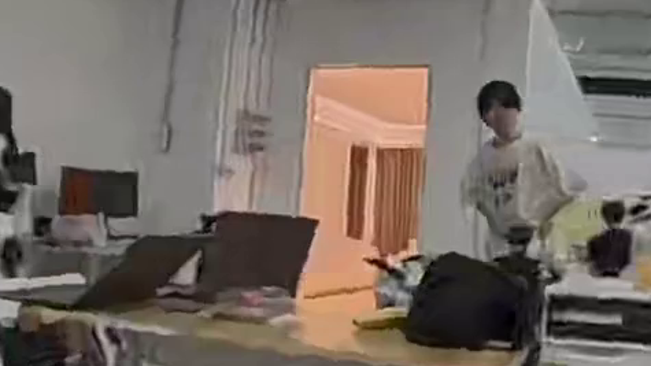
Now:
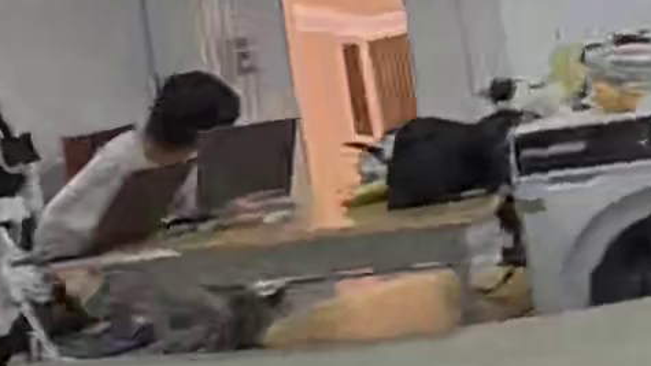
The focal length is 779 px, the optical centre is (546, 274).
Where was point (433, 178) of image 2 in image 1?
[459, 323]
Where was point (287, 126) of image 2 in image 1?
[307, 227]
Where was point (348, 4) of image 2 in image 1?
[371, 108]
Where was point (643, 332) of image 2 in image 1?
out of view
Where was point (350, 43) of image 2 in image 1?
[361, 145]
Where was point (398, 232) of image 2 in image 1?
out of view
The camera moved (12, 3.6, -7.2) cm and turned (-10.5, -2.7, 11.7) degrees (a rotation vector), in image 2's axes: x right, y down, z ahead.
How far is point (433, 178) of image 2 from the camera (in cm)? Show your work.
Same point in image 1: (459, 323)
Lens distortion: small
Corrected for the turn = (459, 323) rotated by (10.5, 2.7, -11.7) degrees = (493, 194)
Disparity in x = 493 − 433 = 60 px
Pixels from centre = 493 − 546 = -53 px
Depth = (focal length × move right − pixels from centre × move ahead) ÷ disparity = (779 × 12 − (-53) × (-7.2)) ÷ 60 = (9348 − 381.6) ÷ 60 = 8966.4 ÷ 60 = 149.4 cm
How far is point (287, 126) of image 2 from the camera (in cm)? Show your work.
Same point in image 1: (307, 227)
Lens distortion: too large to triangulate
Depth by eye ≈ 187.7 cm
